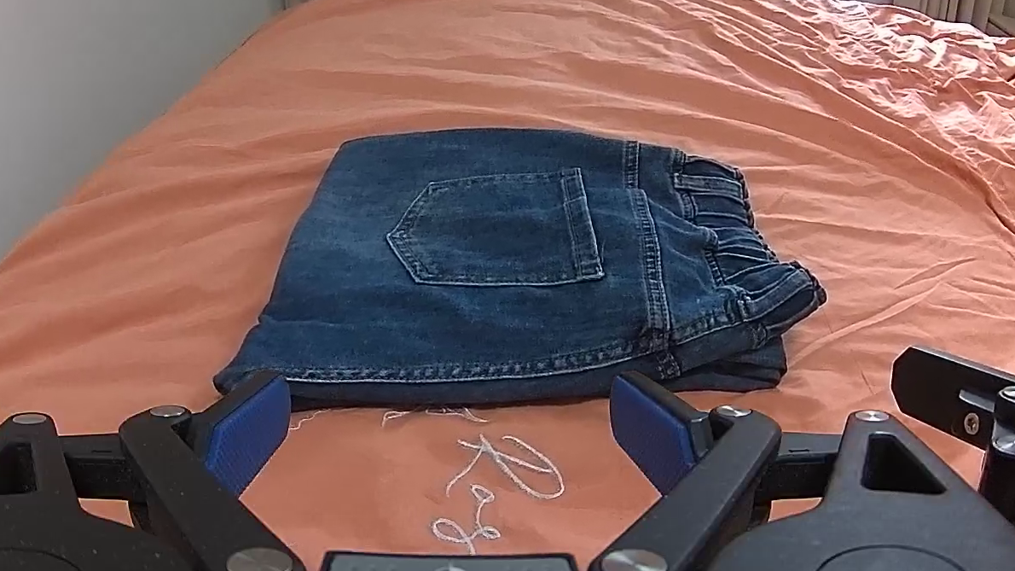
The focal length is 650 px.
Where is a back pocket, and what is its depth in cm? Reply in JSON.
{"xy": [490, 230], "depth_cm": 42.8}
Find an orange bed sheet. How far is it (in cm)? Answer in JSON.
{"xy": [941, 171], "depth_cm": 52.6}
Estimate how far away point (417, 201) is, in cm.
46.5
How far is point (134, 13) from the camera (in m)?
1.168
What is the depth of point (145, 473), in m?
0.077
